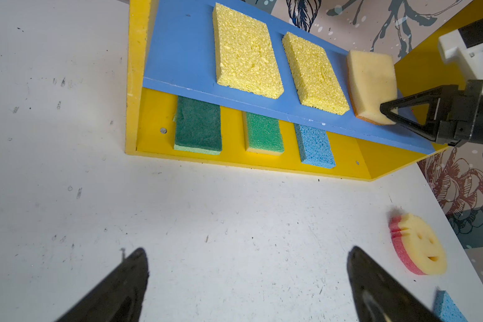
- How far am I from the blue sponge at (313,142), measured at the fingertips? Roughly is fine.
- 14 inches
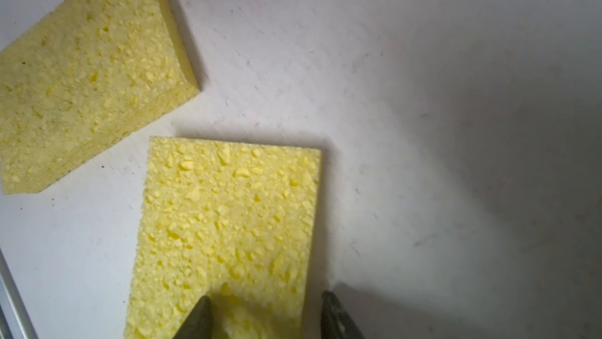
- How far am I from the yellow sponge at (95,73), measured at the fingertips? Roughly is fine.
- 5 inches
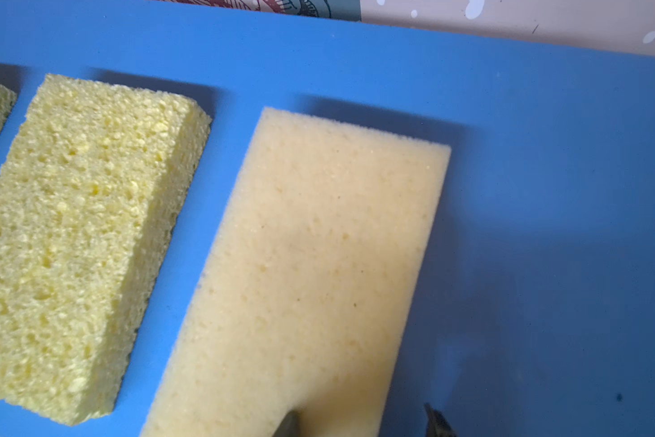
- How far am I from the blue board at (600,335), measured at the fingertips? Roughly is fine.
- 3 inches
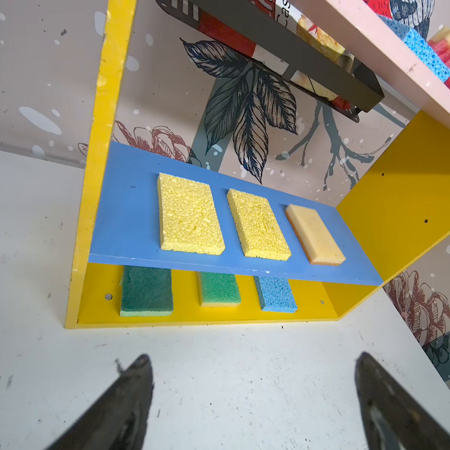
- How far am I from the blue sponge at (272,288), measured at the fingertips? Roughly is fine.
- 16 inches
